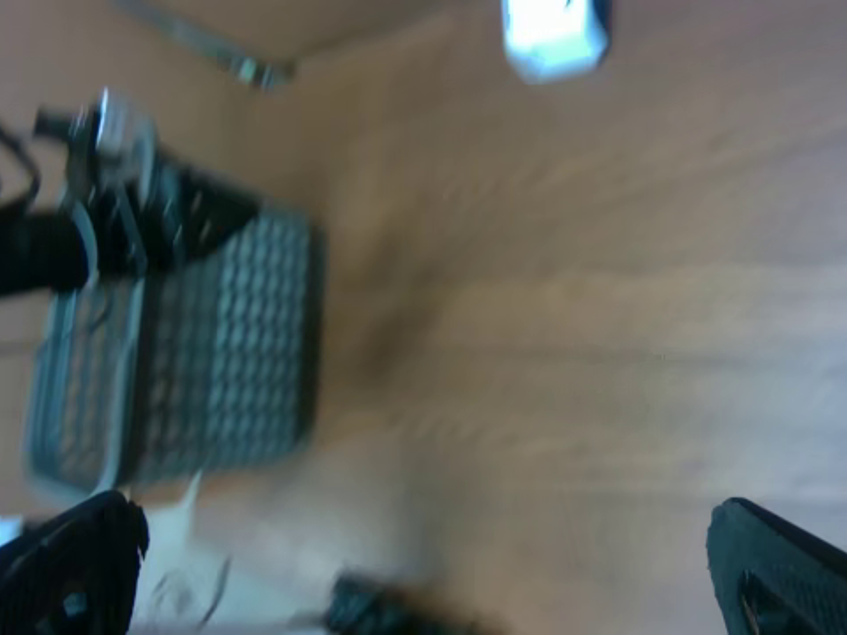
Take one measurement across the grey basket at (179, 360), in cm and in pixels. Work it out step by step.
Real size ≈ 38.0 cm
Edges: (36, 377), (316, 327)
Size in pixels = √((316 - 36)² + (377 - 327)²) = 284 px
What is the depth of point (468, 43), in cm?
71.6
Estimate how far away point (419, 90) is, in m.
0.762
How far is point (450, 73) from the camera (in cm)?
72.7
